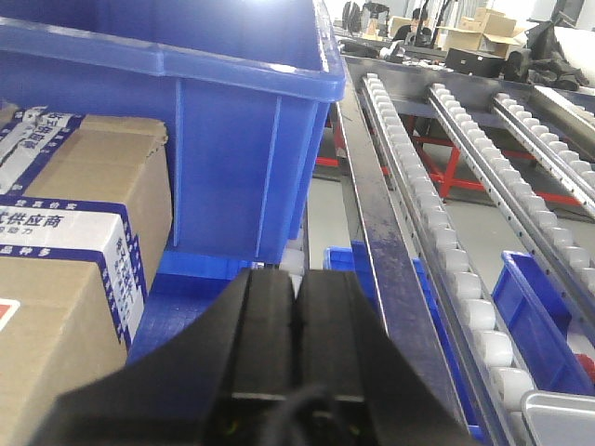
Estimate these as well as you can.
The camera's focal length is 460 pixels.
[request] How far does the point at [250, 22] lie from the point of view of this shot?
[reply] 26.6 in
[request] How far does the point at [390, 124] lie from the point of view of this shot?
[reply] 30.0 in
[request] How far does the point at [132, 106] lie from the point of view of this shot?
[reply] 12.3 in
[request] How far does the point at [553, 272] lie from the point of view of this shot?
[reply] 21.7 in
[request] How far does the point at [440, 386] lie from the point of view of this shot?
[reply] 13.0 in
